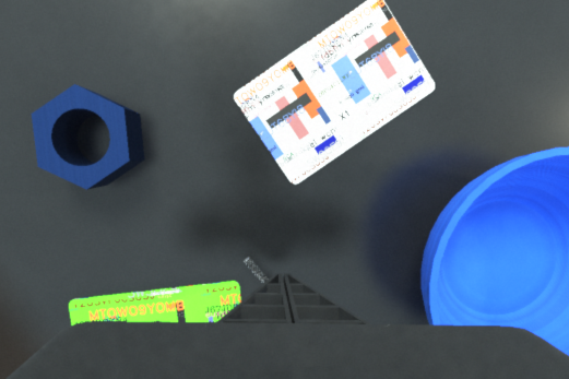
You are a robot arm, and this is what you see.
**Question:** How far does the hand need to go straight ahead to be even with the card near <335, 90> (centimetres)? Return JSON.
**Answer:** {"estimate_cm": 1.5}

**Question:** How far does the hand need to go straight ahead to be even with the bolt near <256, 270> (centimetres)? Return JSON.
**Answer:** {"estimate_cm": 1.0}

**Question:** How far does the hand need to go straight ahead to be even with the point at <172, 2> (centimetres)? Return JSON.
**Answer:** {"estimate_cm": 1.4}

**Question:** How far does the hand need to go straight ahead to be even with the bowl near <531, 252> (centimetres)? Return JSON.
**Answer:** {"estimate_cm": 1.5}

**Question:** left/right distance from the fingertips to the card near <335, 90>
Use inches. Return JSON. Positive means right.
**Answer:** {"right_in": 1.0}

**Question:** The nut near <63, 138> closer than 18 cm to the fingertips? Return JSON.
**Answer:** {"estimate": true}

